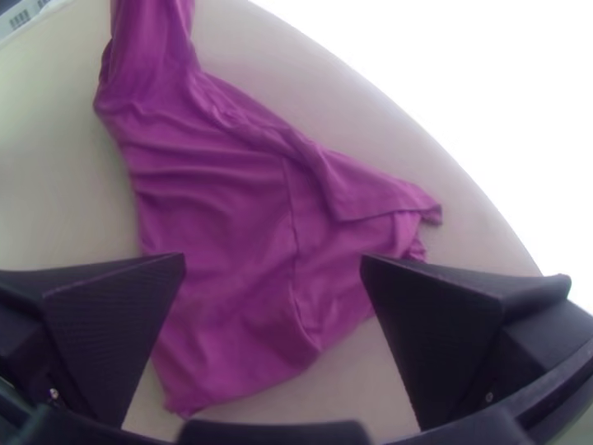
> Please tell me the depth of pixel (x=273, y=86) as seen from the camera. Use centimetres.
About 32.5 cm.
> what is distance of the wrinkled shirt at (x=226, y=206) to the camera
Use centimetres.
About 25.1 cm.
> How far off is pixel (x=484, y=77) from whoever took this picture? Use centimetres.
About 38.5 cm.
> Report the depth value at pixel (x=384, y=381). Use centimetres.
About 23.3 cm.
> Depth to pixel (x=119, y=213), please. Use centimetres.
About 24.1 cm.
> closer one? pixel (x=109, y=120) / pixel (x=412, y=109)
Pixel (x=109, y=120).
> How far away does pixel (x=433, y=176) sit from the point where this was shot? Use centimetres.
About 32.1 cm.
